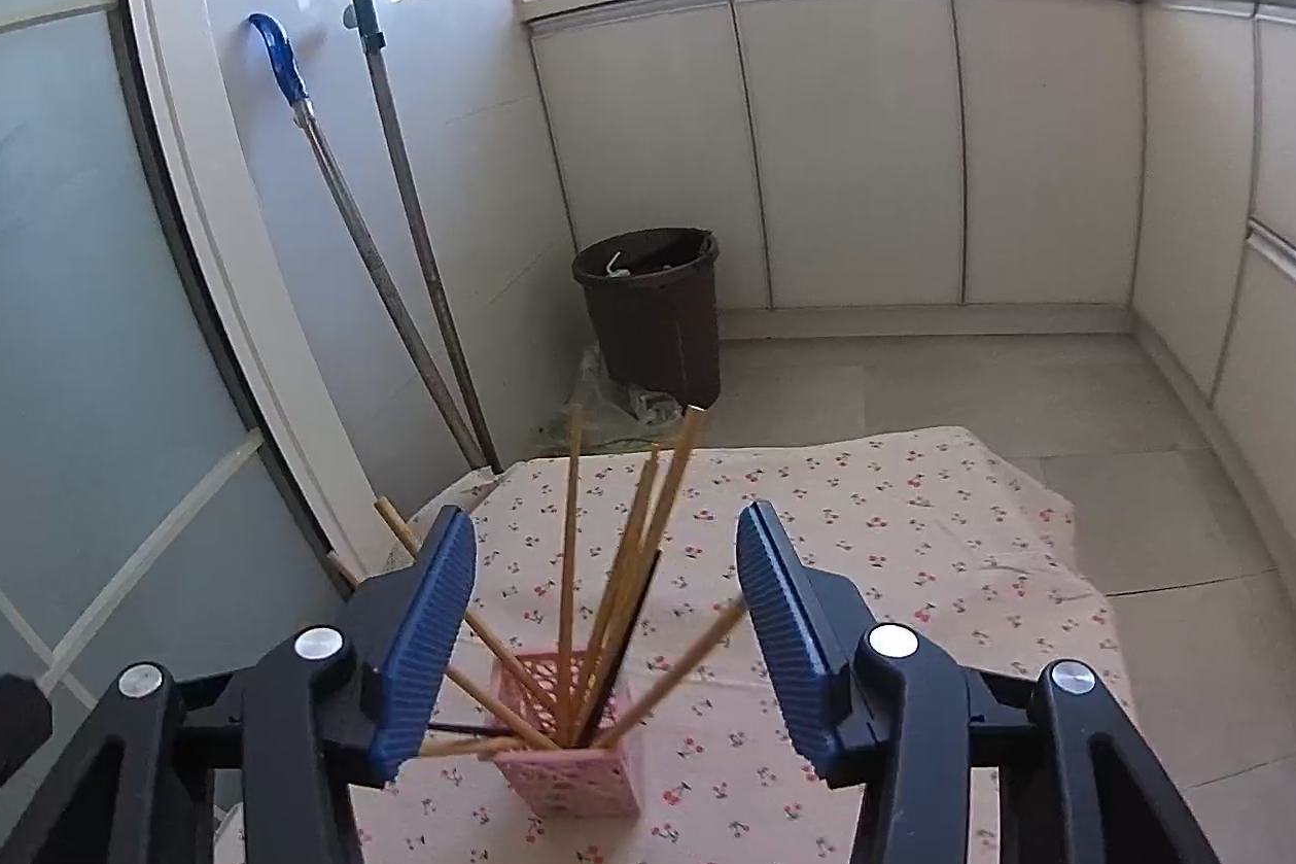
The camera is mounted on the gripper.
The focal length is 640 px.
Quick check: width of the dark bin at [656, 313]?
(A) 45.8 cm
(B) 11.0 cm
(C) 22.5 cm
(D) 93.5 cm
C
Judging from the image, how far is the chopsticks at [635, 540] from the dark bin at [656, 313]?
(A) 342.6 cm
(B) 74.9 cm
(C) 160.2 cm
B
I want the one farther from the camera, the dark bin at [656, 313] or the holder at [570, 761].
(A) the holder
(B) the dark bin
B
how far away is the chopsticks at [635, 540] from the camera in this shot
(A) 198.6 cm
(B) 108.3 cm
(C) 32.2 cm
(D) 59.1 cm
C
